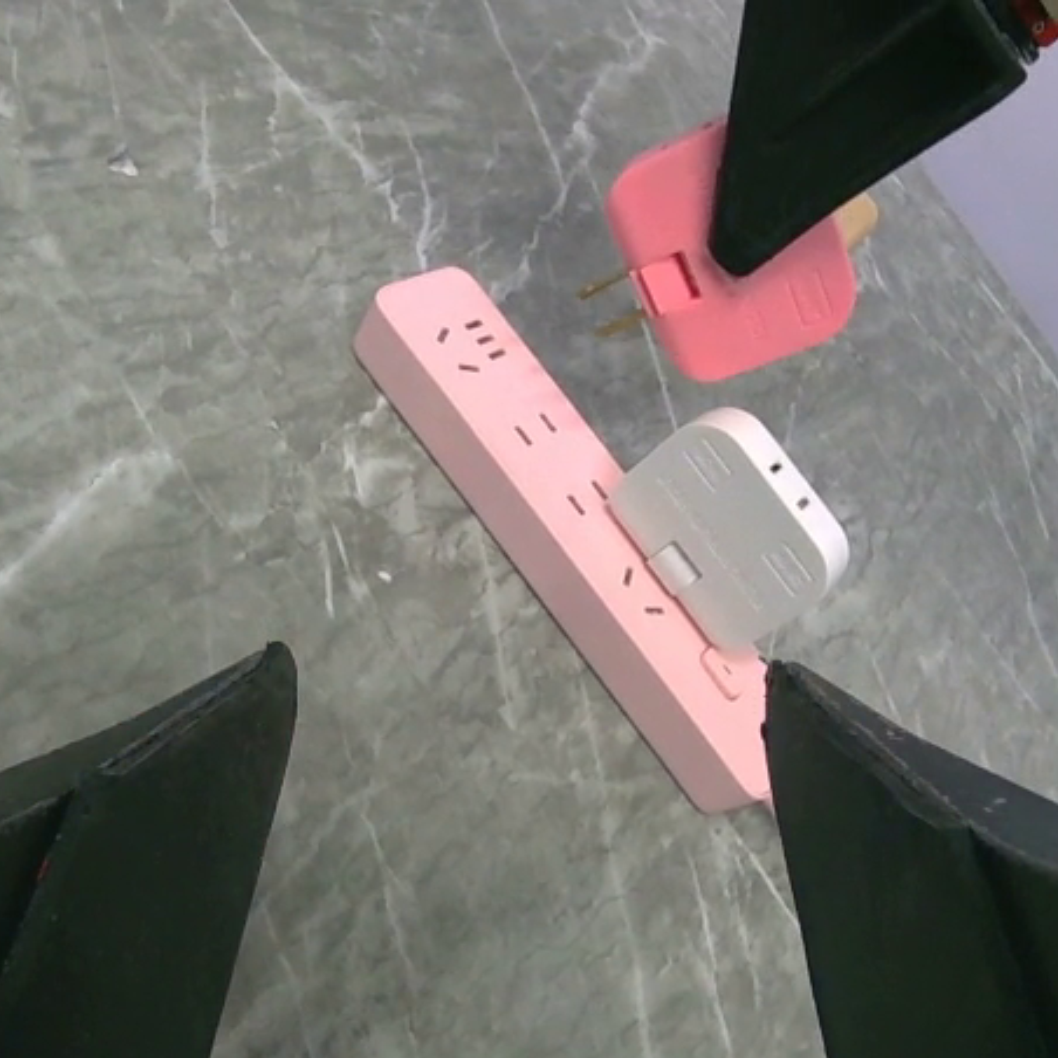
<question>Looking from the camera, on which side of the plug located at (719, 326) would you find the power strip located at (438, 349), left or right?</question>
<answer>left</answer>
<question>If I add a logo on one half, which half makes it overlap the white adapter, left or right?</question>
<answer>right</answer>
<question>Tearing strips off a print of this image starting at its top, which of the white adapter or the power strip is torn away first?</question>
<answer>the power strip</answer>
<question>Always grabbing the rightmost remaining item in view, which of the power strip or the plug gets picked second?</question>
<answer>the power strip</answer>
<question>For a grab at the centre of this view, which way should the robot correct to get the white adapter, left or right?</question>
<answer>right</answer>
